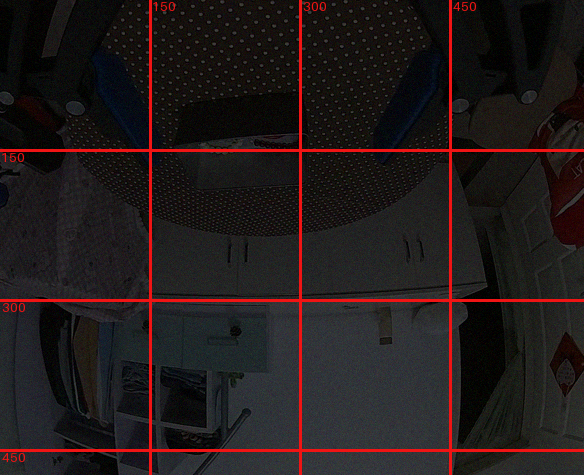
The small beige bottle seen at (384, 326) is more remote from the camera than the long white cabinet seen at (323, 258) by 22.1 centimetres.
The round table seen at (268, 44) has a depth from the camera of 22.3 centimetres.
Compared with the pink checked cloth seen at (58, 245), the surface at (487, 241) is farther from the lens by 151.9 centimetres.
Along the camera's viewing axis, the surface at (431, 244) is 115.9 centimetres out.
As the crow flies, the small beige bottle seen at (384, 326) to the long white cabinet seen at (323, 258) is 56.1 centimetres.
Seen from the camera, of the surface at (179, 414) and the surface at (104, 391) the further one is the surface at (179, 414).
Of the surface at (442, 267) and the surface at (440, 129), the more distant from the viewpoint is the surface at (442, 267).
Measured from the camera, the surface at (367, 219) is 120.0 centimetres away.
